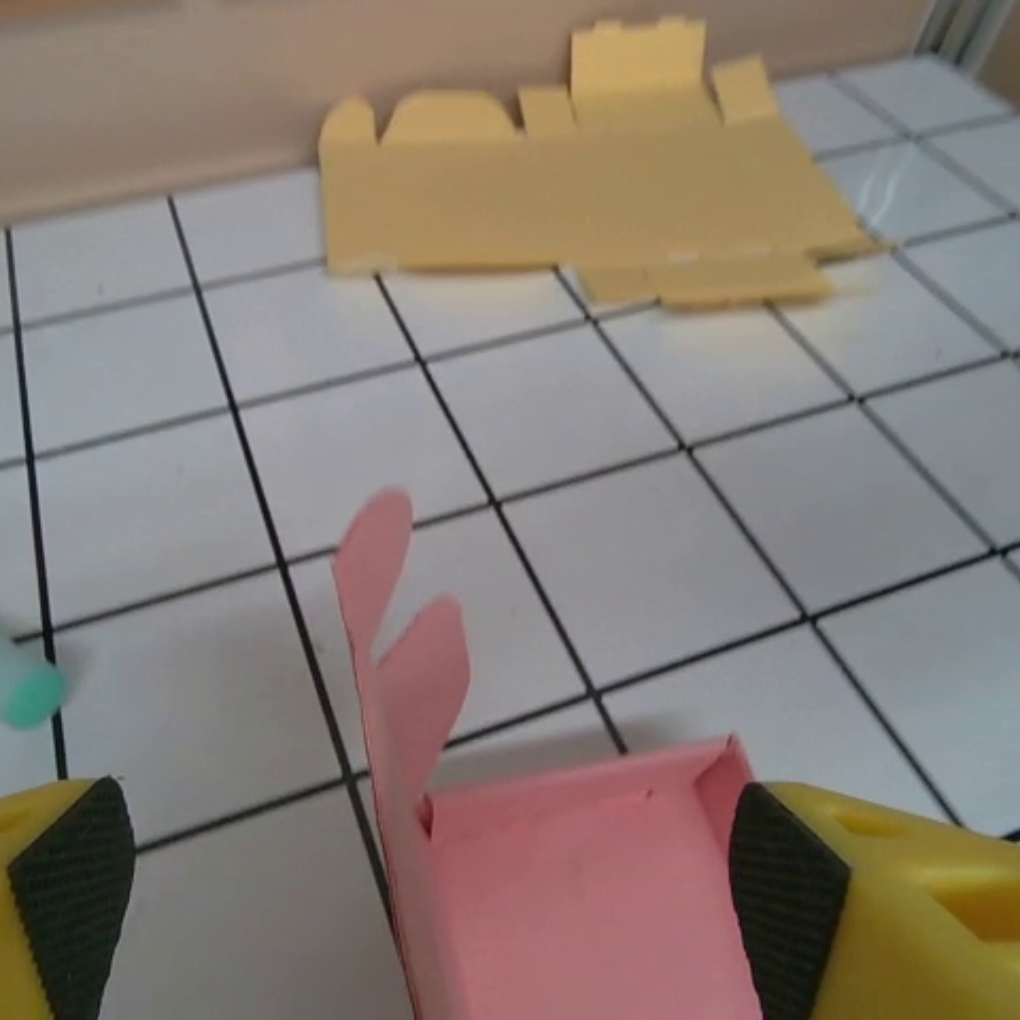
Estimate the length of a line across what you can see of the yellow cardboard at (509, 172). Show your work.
Actual size ≈ 32.0 cm
Opposite edges: (323, 183), (811, 155)
Size in pixels = √((811 - 323)² + (183 - 155)²) = 489 px
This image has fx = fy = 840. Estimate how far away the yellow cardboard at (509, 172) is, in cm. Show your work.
Depth = focal length × actual size / size in pixels = 840 × 32.0 / 489 = 55.0 cm
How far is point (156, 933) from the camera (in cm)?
27.6
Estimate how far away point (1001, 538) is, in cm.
37.2
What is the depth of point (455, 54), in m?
0.567
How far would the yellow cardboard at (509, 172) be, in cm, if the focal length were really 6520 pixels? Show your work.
Depth = focal length × actual size / size in pixels = 6520 × 32.0 / 489 = 426.7 cm
